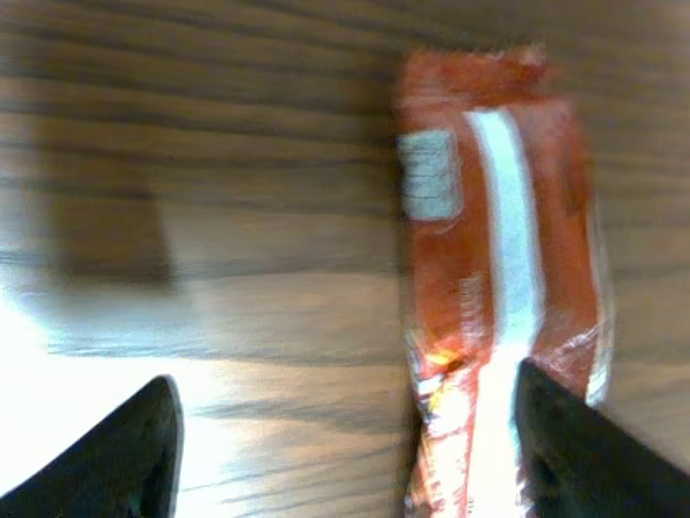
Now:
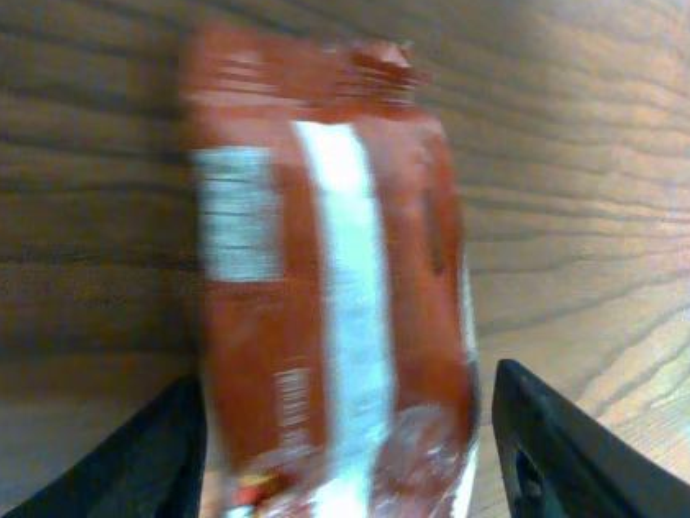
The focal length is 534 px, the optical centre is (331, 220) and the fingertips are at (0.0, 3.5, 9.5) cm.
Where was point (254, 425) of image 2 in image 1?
[443, 315]
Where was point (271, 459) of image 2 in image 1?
[455, 340]
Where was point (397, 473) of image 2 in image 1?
[547, 354]
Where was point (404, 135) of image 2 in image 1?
[540, 116]
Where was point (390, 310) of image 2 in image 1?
[536, 240]
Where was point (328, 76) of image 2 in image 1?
[485, 78]
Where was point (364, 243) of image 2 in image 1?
[515, 193]
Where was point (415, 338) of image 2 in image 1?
[555, 262]
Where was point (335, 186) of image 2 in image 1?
[493, 154]
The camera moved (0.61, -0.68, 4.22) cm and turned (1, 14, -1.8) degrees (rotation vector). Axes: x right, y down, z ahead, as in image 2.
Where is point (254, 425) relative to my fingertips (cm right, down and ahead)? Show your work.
Match in image 1: (443, 315)
Lens distortion: small
Corrected for the turn = (443, 315) rotated by (-1, -14, 1.8) degrees = (308, 324)
Parallax in y = 324 - 425 = -101 px
Pixels from centre = 324 - 220 = 104 px
Depth = (focal length * move down - pixels from centre * move ahead) / parallax = (534 * (-0.68) - 104 * 4.22) / (-101) = (-363.12 - 438.88) / (-101) = -802 / (-101) = 7.9 cm
Right of the camera = (x - centre x) * depth / focal length = (254 - 331) * 7.9 / 534 = -1.1 cm
Down from the camera = (y - centre y) * depth / focal length = (425 - 220) * 7.9 / 534 = 3.0 cm
Offset = (right, down, depth) - fingertips = (-1.1, 3.0, 7.9) - (0.0, 3.5, 9.5) = (-1.1, -0.5, -1.6) cm
Is that point where the fingertips would close? maybe
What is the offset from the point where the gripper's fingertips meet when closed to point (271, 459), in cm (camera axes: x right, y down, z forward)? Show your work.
Match in image 1: (455, 340)
Lens distortion: small
Corrected for the turn = (455, 340) rotated by (-1, -14, 1.8) degrees = (319, 348)
Parallax in y = 348 - 459 = -111 px
Pixels from centre = 348 - 220 = 128 px
Depth = (focal length * move down - pixels from centre * move ahead) / parallax = (534 * (-0.68) - 128 * 4.22) / (-111) = (-363.12 - 540.16) / (-111) = -903.28 / (-111) = 8.1 cm
Right of the camera = (x - centre x) * depth / focal length = (271 - 331) * 8.1 / 534 = -0.9 cm
Down from the camera = (y - centre y) * depth / focal length = (459 - 220) * 8.1 / 534 = 3.6 cm
Offset = (right, down, depth) - fingertips = (-0.9, 3.6, 8.1) - (0.0, 3.5, 9.5) = (-0.9, 0.1, -1.4) cm
Is that point where the fingertips would close? yes
